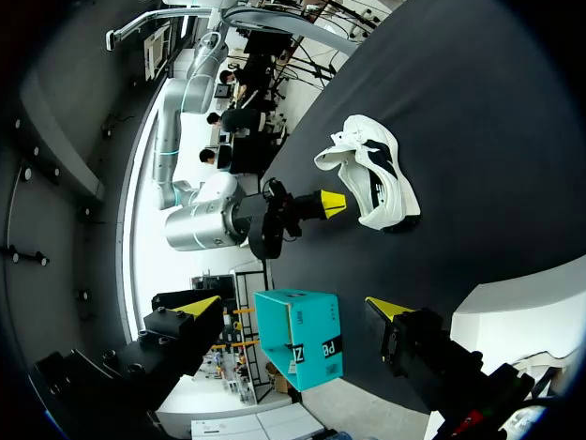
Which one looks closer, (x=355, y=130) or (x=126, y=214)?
(x=355, y=130)

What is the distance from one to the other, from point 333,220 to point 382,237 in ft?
0.624

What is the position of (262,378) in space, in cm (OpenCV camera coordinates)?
(-59.5, 300.7, 285.0)

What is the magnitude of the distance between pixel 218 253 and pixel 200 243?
3.012 meters

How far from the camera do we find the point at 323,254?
615 millimetres

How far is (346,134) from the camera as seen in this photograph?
1.259ft

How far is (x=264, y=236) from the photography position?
0.283m

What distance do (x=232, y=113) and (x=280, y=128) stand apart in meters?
0.863

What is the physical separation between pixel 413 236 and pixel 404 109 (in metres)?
0.268

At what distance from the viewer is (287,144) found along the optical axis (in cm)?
88.8

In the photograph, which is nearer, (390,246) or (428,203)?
(428,203)

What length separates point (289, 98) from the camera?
2.810 m

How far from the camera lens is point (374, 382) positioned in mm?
354

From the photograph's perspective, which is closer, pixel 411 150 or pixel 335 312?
pixel 411 150

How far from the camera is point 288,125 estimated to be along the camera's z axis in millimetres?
2817

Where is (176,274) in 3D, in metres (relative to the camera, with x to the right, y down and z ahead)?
(-1.898, 0.872, 2.747)

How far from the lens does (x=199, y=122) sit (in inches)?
138.27

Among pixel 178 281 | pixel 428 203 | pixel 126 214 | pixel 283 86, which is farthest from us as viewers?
pixel 283 86

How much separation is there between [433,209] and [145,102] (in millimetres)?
4654

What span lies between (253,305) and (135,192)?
2.827 metres

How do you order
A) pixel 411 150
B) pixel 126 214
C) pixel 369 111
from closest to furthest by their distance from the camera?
pixel 411 150, pixel 369 111, pixel 126 214

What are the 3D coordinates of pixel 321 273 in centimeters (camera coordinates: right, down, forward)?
(9.2, 17.4, 62.6)

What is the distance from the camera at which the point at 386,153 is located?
0.340 m
